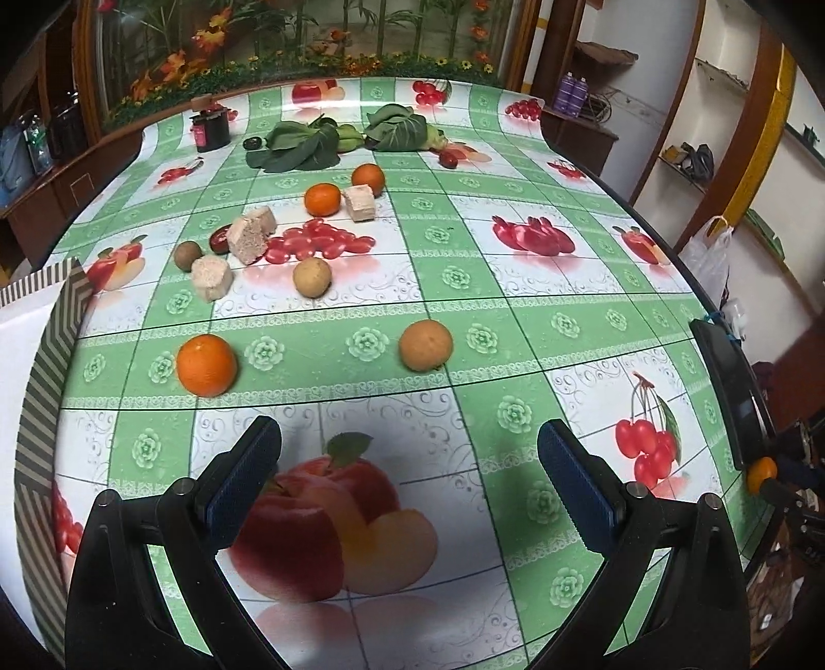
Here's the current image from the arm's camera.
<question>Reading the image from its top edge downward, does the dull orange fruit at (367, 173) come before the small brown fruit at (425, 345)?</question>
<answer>Yes</answer>
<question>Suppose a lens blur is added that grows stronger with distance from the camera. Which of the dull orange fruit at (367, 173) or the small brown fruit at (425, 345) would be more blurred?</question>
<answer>The dull orange fruit</answer>
